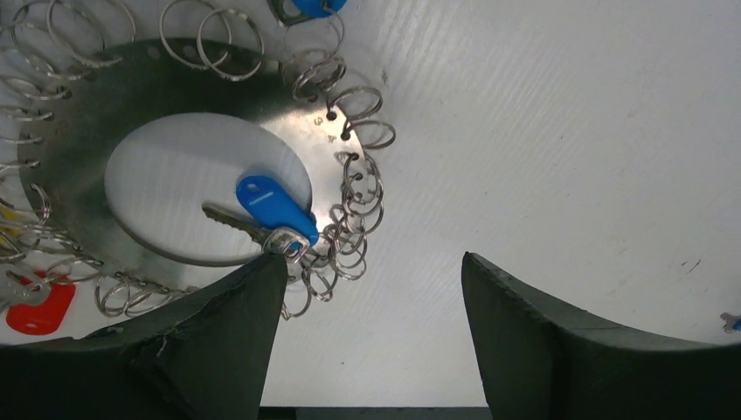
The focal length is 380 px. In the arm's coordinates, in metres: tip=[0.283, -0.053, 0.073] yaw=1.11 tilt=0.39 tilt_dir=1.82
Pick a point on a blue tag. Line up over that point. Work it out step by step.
Blue tag: at (263, 197)
Spot straight below the gripper: (341, 192)
Gap right in the image ~ -0.037 m
Gap up in the image ~ 0.006 m
Image right, in the arm's axes = (cos(yaw), sin(yaw)) = (cos(1.11), sin(1.11)) = (0.445, 0.896)
Image up, in the arm's axes = (-sin(yaw), cos(yaw)) = (-0.896, 0.445)
Move = gap right * image right + gap up * image up = -0.037 * (0.445, 0.896) + 0.006 * (-0.896, 0.445) = (-0.022, -0.030) m
New position = tip + move = (0.283, -0.053) + (-0.022, -0.030) = (0.261, -0.083) m
Length of the move = sqrt((-0.022)**2 + (-0.030)**2) = 0.037 m
Lined up before moving (within 0.02 m)? 0.037 >= 0.02, so no
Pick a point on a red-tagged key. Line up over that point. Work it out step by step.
Red-tagged key: at (31, 319)
Spot straight below the gripper: (341, 192)
Gap right in the image ~ -0.164 m
Gap up in the image ~ -0.056 m
Image right, in the arm's axes = (cos(yaw), sin(yaw)) = (cos(1.11), sin(1.11)) = (0.445, 0.896)
Image up, in the arm's axes = (-sin(yaw), cos(yaw)) = (-0.896, 0.445)
Move = gap right * image right + gap up * image up = -0.164 * (0.445, 0.896) + (-0.056) * (-0.896, 0.445) = (-0.023, -0.172) m
New position = tip + move = (0.283, -0.053) + (-0.023, -0.172) = (0.260, -0.225) m
Length of the move = sqrt((-0.023)**2 + (-0.172)**2) = 0.174 m
Lined up before moving (within 0.02 m)? 0.174 >= 0.02, so no
